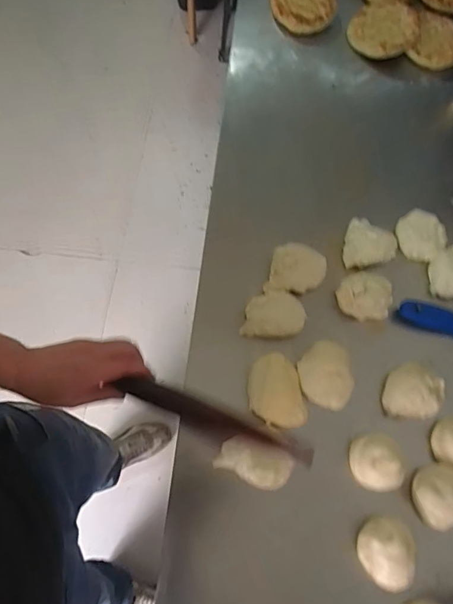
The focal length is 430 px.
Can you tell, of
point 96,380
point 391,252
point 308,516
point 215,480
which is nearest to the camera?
point 96,380

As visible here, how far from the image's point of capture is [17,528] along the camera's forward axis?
1.389ft

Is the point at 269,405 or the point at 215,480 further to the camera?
the point at 215,480

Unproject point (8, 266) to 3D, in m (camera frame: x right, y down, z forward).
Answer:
(-0.875, -0.144, 1.775)

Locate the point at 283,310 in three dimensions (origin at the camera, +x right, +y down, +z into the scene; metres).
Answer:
(0.081, 0.013, 0.621)

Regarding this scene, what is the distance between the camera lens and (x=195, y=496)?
900 millimetres

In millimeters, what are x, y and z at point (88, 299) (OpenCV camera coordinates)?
(-552, -11, 1767)

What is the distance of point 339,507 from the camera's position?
79.1cm

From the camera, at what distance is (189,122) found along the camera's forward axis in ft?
5.84

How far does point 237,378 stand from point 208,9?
194.4 cm

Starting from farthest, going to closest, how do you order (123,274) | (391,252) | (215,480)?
(123,274) > (215,480) > (391,252)

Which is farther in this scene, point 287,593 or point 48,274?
point 48,274

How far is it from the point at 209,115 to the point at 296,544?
152.8 centimetres

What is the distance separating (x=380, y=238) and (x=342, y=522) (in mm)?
509

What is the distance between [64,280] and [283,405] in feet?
4.68

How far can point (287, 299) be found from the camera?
24.84 inches

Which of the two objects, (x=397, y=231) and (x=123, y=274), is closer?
(x=397, y=231)

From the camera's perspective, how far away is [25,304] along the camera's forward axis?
1808 mm

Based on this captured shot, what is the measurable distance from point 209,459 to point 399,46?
0.90 meters

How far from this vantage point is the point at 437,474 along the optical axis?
1.806 ft

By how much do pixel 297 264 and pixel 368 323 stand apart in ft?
0.45

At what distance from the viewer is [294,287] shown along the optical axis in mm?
657

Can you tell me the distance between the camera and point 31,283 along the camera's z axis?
1803 mm
